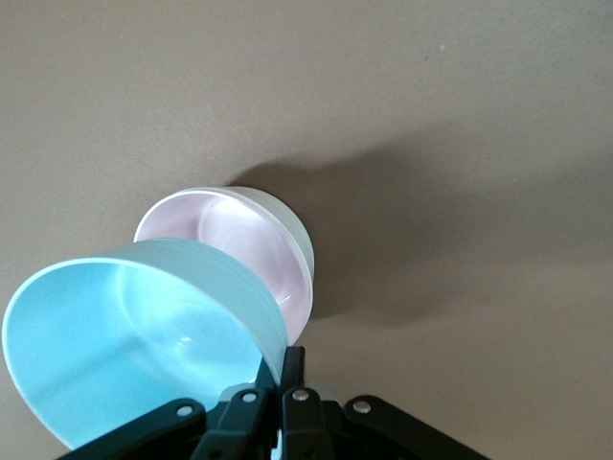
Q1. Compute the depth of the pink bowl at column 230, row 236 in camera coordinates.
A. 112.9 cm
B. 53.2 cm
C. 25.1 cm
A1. C

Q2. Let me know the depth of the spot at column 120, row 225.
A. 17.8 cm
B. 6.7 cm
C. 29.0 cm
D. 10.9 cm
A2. C

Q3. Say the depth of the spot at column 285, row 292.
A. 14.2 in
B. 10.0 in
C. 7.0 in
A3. B

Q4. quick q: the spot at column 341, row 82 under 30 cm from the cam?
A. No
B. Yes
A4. B

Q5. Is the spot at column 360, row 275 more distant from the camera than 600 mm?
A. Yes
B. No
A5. B

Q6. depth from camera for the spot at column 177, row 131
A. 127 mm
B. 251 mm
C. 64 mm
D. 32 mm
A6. B

